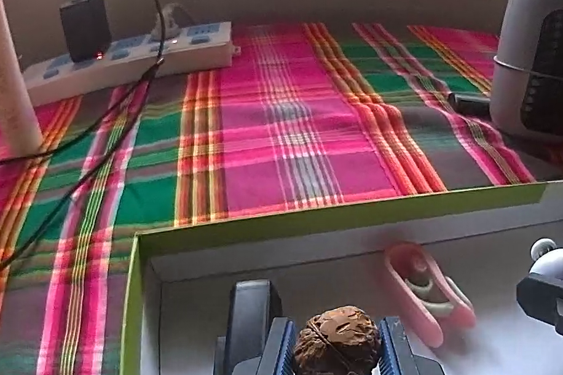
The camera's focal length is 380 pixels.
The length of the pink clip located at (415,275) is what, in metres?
Best guess, 0.04 metres.

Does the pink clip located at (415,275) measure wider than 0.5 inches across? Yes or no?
Yes

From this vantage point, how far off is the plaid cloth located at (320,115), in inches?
Around 11 inches.

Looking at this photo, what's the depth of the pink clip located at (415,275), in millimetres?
Close to 160 millimetres.

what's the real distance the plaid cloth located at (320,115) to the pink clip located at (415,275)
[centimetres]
I'd say 16 centimetres.

